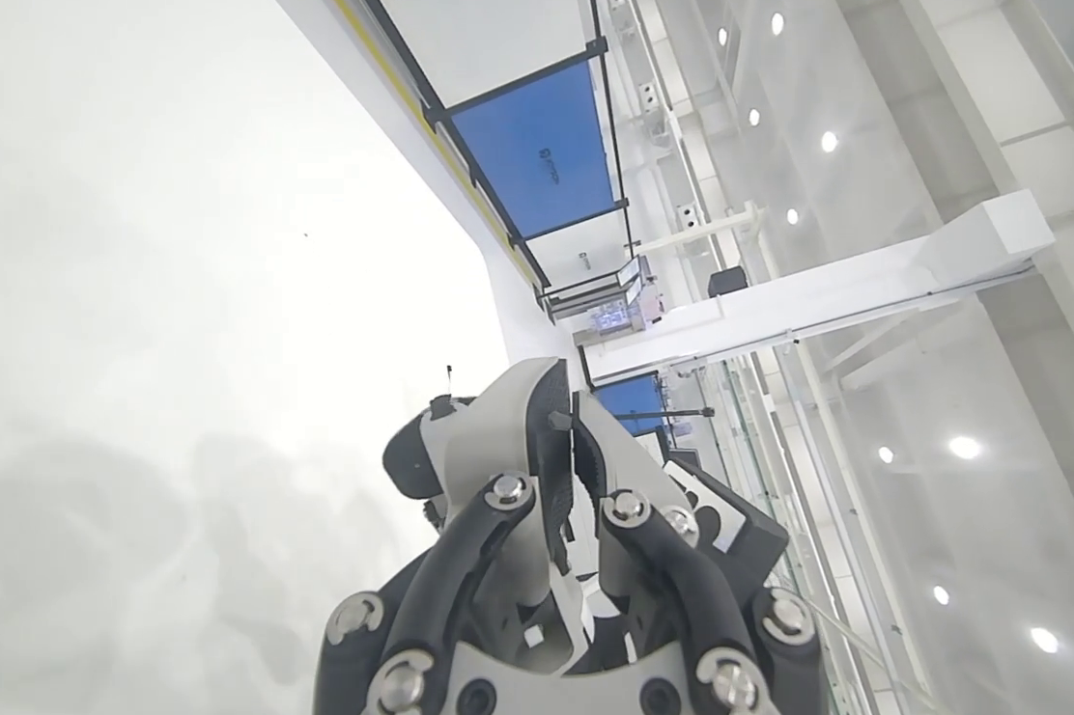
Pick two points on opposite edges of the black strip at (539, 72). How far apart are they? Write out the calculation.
Actual size ≈ 96.4 cm
Endpoints: (430, 120), (605, 44)
Size in the image = sqrt((605 - 430)^2 + (120 - 44)^2) = 191 px
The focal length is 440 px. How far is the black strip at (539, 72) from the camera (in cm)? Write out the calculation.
Distance = focal length * actual size / size in the image = 440 * 96.4 / 191 = 222.1 cm
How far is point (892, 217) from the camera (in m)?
3.184
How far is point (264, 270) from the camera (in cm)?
27.7
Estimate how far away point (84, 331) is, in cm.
17.3
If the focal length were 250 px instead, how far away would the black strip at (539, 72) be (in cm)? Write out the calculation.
Distance = focal length * actual size / size in the image = 250 * 96.4 / 191 = 126.2 cm
